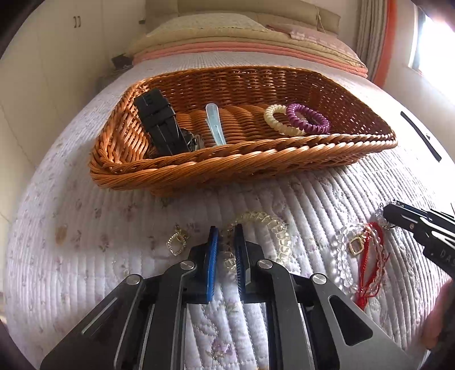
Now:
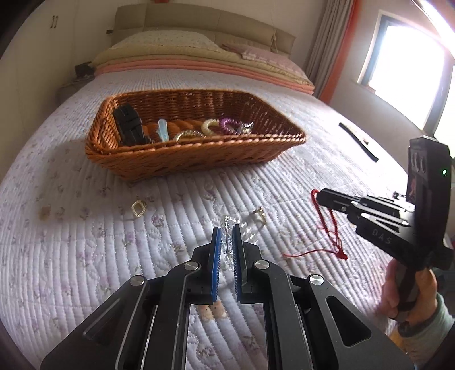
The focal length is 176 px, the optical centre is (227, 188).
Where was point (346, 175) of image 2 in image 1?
[420, 182]
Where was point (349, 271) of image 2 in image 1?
[414, 315]
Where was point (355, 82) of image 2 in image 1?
[407, 67]
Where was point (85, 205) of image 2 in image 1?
[106, 229]
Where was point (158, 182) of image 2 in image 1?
[206, 198]
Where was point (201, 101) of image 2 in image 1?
[259, 81]
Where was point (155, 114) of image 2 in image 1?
[200, 99]
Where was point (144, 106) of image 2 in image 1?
[185, 90]
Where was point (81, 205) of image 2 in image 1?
[101, 230]
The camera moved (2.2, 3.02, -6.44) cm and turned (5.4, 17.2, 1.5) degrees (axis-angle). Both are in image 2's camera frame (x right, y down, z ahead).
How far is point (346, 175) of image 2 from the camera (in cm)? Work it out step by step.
Match in image 1: (420, 182)
Lens distortion: too large to triangulate
Depth: about 32.7 cm
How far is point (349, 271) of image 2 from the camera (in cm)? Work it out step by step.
Match in image 1: (414, 315)
Lens distortion: too large to triangulate
Depth: about 16.0 cm
